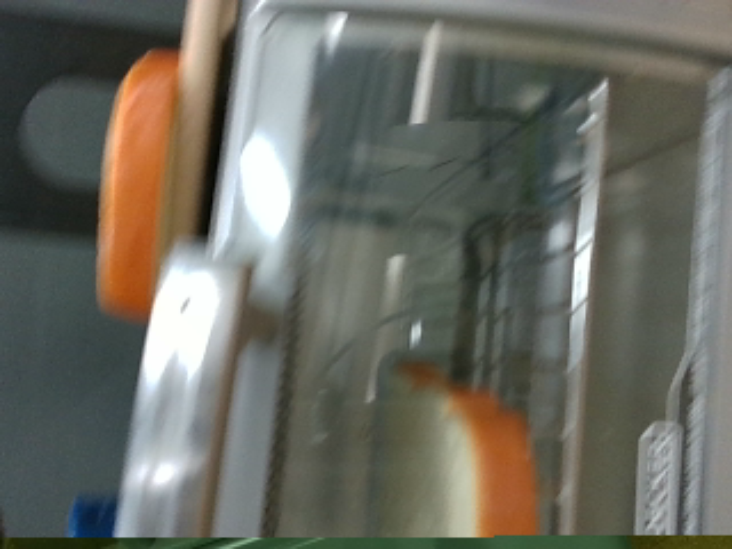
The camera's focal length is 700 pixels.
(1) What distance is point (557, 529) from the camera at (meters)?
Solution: 0.227 m
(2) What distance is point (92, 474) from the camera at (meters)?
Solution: 0.542 m
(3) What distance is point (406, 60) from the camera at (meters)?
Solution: 0.231 m
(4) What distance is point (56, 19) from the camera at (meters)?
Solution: 0.361 m
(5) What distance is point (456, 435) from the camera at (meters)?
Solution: 0.245 m
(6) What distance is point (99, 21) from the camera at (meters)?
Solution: 0.363 m
